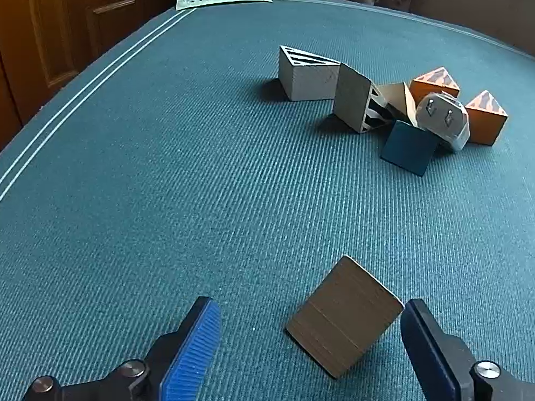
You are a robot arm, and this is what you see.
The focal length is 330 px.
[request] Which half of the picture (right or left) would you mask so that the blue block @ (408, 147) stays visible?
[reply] left
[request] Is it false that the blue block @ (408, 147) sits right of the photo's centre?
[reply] no
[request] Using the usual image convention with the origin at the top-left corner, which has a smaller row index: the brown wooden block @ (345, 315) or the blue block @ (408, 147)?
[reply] the blue block
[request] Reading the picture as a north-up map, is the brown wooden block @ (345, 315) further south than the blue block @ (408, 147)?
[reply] yes
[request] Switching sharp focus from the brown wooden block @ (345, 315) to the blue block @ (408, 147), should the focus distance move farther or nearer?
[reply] farther
